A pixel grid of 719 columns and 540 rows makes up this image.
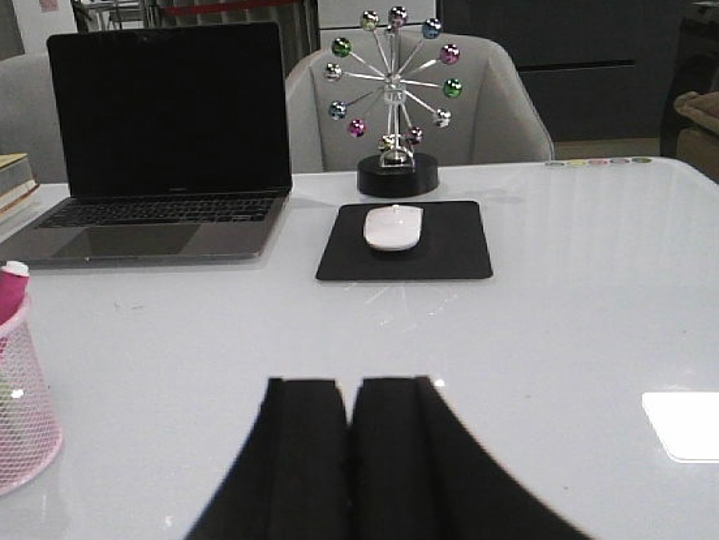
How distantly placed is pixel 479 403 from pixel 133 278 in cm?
37.6

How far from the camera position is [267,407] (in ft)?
0.336

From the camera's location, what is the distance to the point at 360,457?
0.094 meters

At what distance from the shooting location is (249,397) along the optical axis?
448 mm

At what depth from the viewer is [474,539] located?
0.075m

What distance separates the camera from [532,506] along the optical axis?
0.081 meters

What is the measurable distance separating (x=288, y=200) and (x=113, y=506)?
52.0 cm

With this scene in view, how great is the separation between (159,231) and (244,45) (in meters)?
0.256

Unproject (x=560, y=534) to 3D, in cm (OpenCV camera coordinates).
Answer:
(2.3, 3.0, 7.6)

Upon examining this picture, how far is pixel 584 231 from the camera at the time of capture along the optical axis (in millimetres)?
682

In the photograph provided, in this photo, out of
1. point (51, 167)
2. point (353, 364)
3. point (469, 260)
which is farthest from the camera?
point (51, 167)

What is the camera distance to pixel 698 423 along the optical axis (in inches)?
15.87

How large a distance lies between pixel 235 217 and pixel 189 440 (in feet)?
1.255

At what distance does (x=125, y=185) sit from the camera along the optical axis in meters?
0.853

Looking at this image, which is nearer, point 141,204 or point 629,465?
point 629,465

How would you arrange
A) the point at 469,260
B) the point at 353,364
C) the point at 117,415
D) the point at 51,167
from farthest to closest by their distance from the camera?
1. the point at 51,167
2. the point at 469,260
3. the point at 353,364
4. the point at 117,415

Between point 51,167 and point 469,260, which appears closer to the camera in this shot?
point 469,260

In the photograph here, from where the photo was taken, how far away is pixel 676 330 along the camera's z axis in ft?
1.636

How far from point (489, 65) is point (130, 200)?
1.877 ft

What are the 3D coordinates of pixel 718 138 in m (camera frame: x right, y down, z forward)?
(0.809, -0.296, 1.480)

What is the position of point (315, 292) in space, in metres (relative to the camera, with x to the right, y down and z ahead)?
(-0.040, 0.021, 0.587)

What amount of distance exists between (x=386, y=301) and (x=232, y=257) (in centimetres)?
18.4

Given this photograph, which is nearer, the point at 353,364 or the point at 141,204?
the point at 353,364
